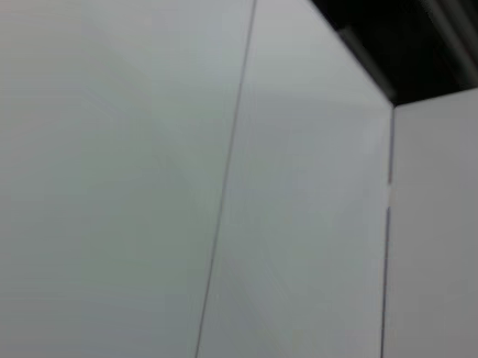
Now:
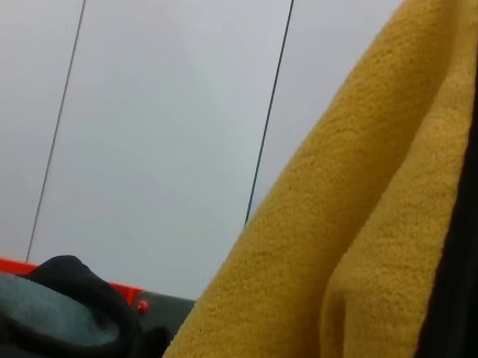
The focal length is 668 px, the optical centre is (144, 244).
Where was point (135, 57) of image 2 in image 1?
out of view
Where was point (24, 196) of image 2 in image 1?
out of view
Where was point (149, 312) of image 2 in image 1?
out of view
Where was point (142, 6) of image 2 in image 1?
[245, 344]
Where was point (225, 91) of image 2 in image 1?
out of view
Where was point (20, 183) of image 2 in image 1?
out of view
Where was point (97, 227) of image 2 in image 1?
out of view
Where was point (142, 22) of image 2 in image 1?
out of view
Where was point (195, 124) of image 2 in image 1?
out of view
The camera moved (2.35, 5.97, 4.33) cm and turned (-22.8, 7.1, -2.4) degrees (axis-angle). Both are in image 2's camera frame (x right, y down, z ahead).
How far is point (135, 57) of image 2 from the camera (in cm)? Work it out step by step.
Same point in image 1: out of view, so can't triangulate
Estimated depth ≈ 68.6 cm
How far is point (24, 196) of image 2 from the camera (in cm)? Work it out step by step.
Same point in image 1: out of view, so can't triangulate
Estimated depth ≈ 57.4 cm
